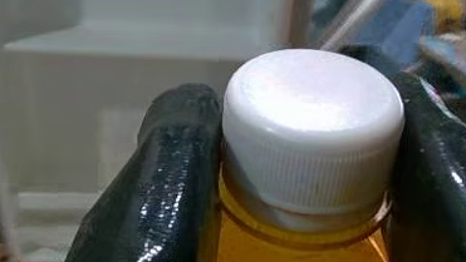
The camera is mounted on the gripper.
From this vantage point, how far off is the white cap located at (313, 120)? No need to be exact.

Its depth is about 7 cm.

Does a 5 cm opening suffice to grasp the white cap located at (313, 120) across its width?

yes

